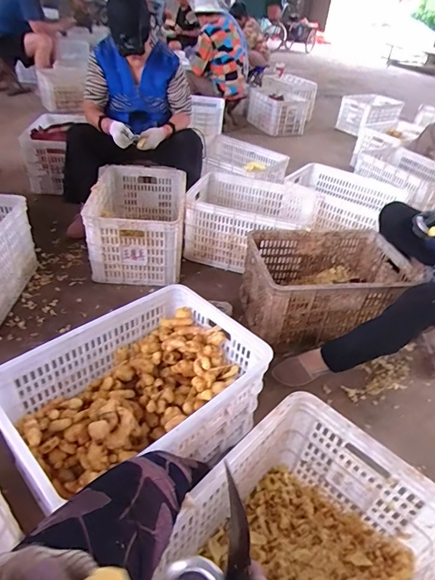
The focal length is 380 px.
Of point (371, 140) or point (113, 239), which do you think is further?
point (371, 140)

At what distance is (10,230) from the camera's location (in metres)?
1.218

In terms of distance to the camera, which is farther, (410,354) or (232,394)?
(410,354)

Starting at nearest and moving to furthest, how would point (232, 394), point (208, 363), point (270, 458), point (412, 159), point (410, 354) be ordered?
point (232, 394) → point (270, 458) → point (208, 363) → point (410, 354) → point (412, 159)

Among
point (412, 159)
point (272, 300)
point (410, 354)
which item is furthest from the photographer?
point (412, 159)

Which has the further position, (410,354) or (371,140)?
(371,140)

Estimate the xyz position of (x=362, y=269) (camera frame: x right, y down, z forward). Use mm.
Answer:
(566, -80, 1471)

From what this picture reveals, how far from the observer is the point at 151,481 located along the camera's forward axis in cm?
52.2

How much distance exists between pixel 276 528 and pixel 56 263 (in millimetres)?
1189

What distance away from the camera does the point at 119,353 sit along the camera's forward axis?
38.20 inches

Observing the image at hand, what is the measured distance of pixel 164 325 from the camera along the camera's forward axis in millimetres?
1016

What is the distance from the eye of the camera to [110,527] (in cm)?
47.1

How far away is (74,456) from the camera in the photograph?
83.7cm

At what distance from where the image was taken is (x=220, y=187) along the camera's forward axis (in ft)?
5.692

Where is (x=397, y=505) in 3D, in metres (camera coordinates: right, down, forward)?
(0.337, 0.404, 0.704)

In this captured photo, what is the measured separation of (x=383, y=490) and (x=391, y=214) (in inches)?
37.71

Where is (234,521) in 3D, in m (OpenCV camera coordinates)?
(0.015, 0.196, 0.318)

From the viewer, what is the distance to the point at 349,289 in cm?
115.5

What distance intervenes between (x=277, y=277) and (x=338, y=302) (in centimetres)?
34.4

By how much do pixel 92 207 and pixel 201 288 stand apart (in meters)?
0.520

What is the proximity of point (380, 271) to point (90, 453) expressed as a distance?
3.703 feet

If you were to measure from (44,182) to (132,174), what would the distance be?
48.3 cm

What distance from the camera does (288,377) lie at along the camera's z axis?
1.149 meters
